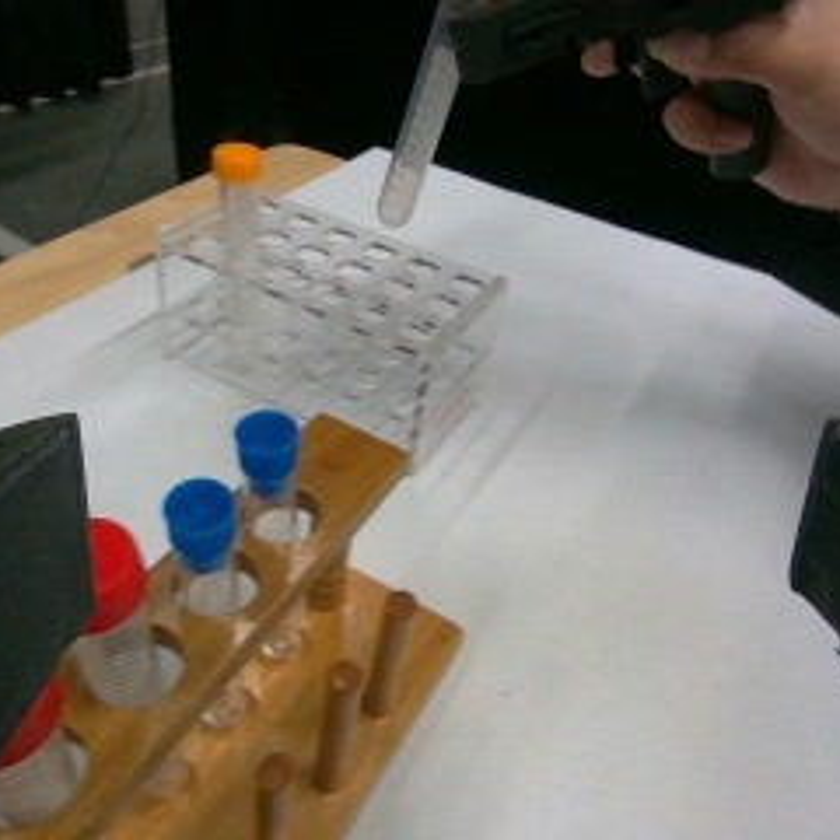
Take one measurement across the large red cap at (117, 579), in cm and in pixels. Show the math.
Real size ≈ 1.8 cm
Edge pixels: (114, 623), (121, 525)
Size in the image = √((121 - 114)² + (623 - 525)²) = 98 px
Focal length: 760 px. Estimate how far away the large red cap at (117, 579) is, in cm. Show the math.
Depth = focal length × real size / size in the image = 760 × 1.8 / 98 = 14.0 cm
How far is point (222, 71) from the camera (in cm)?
146.4
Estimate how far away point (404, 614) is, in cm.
21.5
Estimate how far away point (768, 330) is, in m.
0.494
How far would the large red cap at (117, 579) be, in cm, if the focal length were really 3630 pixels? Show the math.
Depth = focal length × real size / size in the image = 3630 × 1.8 / 98 = 66.7 cm
